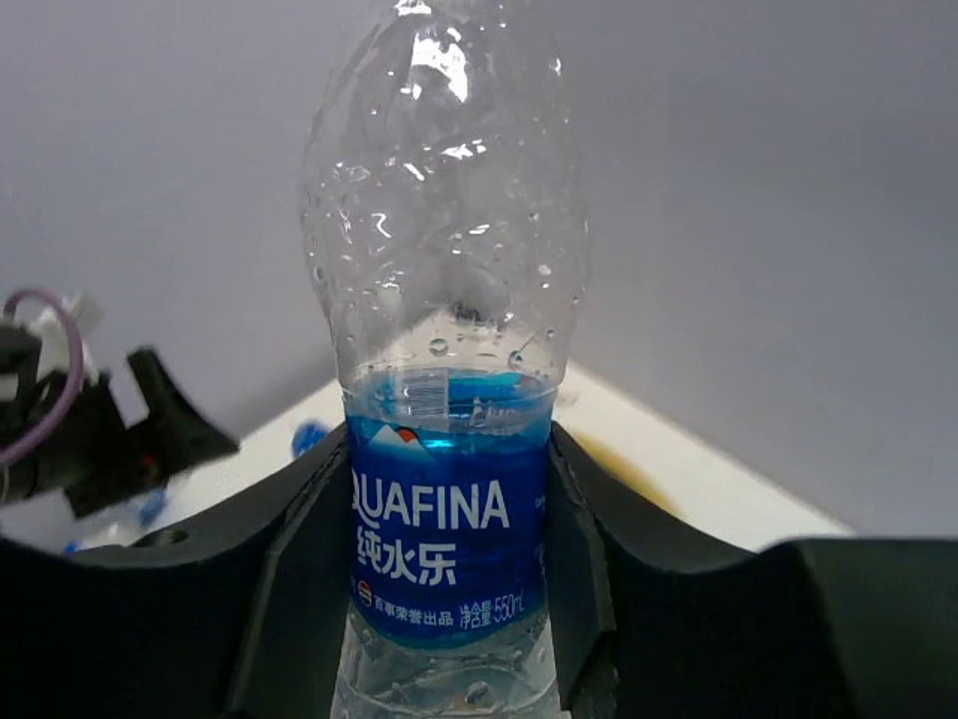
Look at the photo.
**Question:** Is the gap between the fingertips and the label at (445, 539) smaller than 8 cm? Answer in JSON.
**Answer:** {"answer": true}

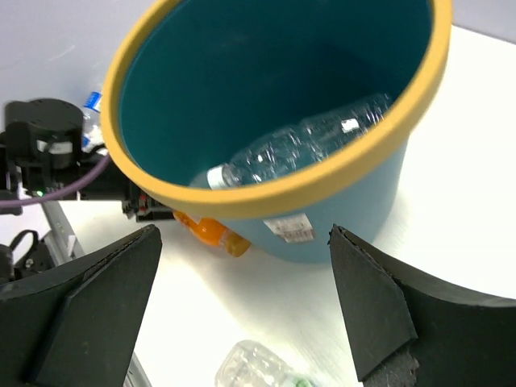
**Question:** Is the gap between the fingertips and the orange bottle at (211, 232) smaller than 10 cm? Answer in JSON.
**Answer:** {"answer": false}

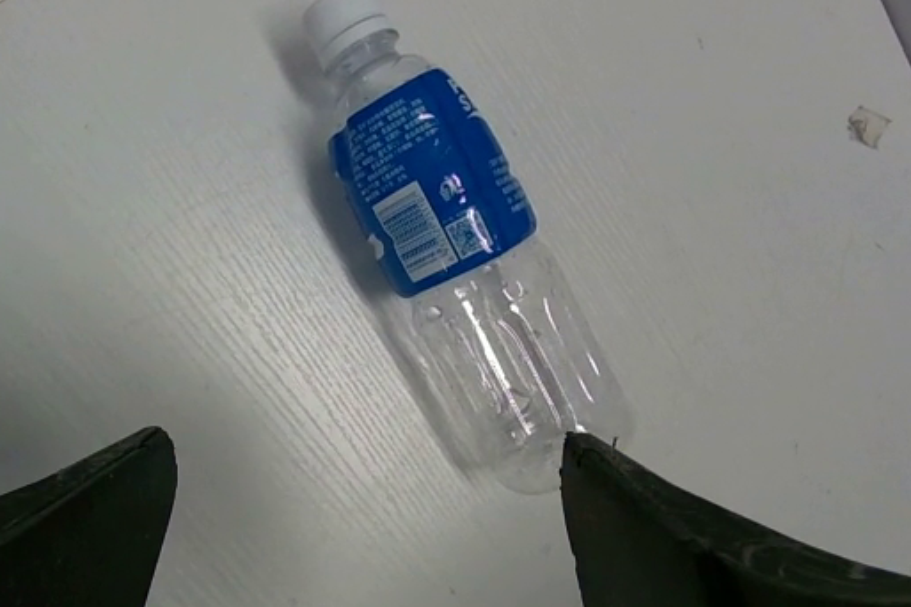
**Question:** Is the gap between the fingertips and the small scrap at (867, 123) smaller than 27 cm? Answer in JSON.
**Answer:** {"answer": false}

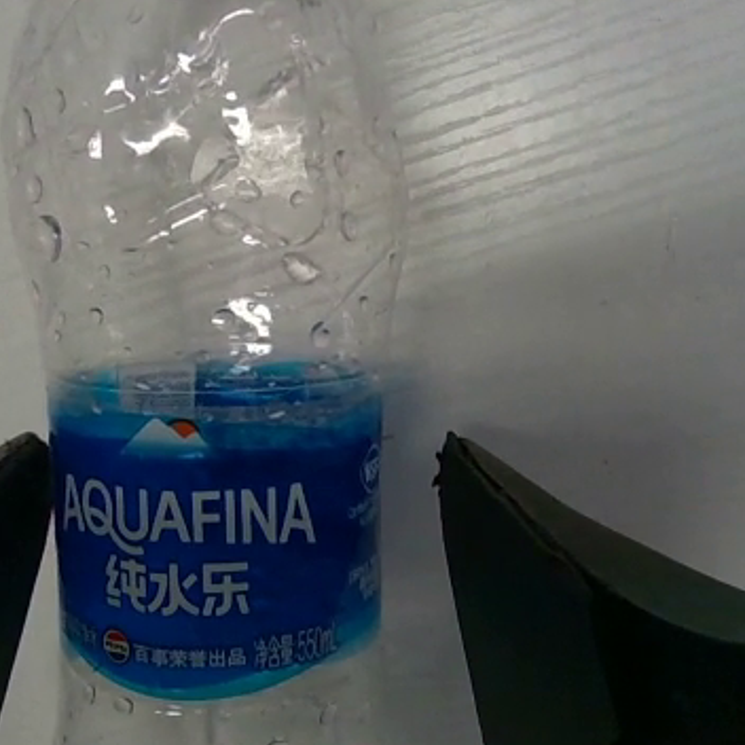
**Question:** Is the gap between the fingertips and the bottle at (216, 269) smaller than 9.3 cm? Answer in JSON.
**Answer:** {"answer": true}

